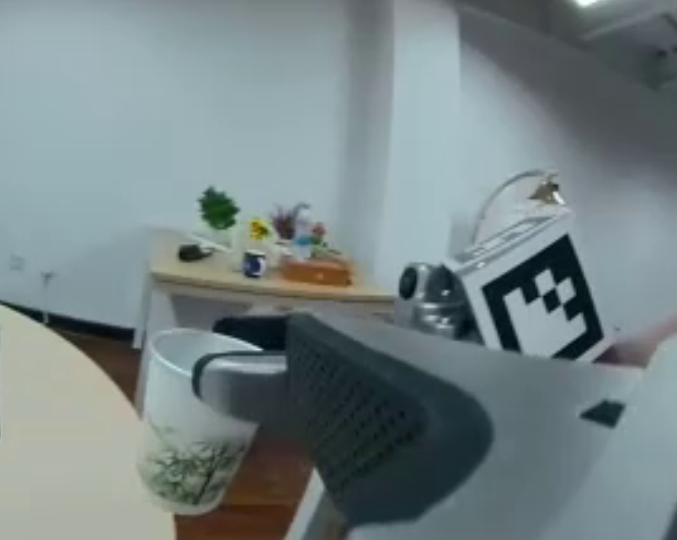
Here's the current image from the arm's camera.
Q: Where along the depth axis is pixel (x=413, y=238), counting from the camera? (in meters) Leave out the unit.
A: 2.67
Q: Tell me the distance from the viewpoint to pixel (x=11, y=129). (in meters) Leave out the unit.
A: 1.55
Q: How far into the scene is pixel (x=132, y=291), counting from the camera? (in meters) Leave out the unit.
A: 2.19
